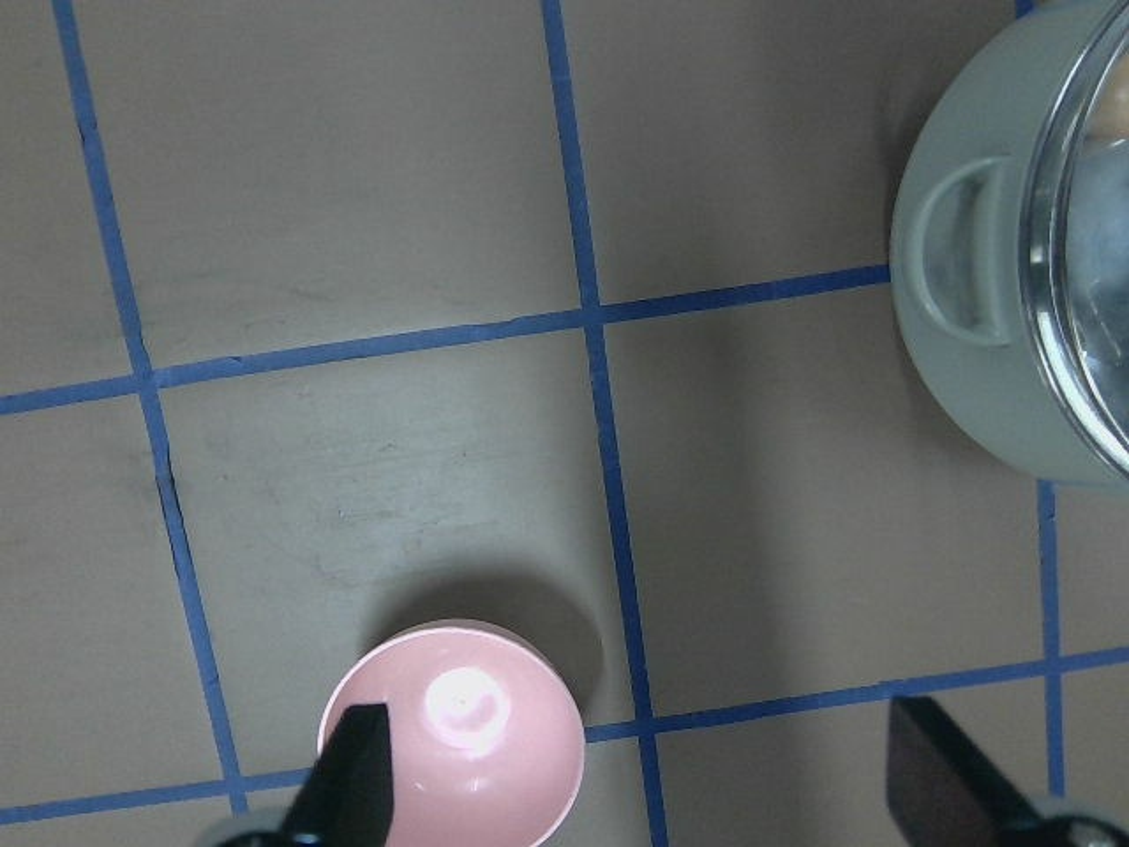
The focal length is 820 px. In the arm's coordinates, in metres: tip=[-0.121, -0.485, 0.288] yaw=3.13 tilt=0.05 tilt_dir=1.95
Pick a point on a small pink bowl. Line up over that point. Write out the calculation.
Small pink bowl: at (487, 731)
Spot straight below the gripper: (582, 453)
Error right in the picture ≈ -0.055 m
Error up in the picture ≈ -0.157 m
Picture right, in the arm's axes = (cos(yaw), sin(yaw)) = (cos(3.13), sin(3.13)) = (-1.000, 0.012)
Picture up, in the arm's axes = (-sin(yaw), cos(yaw)) = (-0.012, -1.000)
Move = error right × picture right + error up × picture up = -0.055 × (-1.000, 0.012) + (-0.157) × (-0.012, -1.000) = (0.057, 0.156) m
Goal = tip + move = (-0.121, -0.485) + (0.057, 0.156) = (-0.064, -0.329) m
Length of the move = √(0.057² + 0.156²) = 0.166 m
Lined up before moving (within 0.02 m)? 0.166 ≥ 0.02, so no
